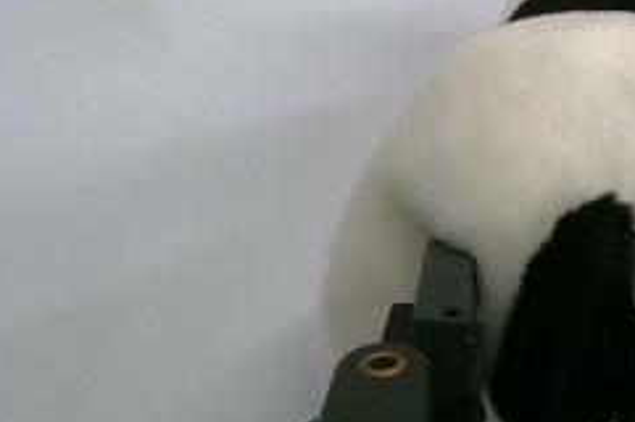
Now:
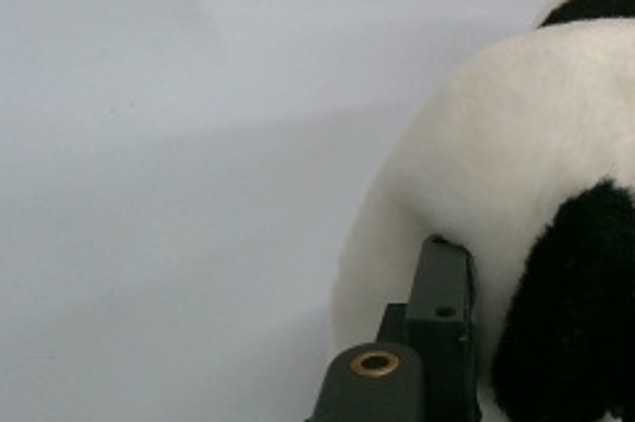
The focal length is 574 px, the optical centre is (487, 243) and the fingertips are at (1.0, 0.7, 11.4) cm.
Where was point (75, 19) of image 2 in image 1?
[23, 21]
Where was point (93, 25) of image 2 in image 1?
[43, 26]
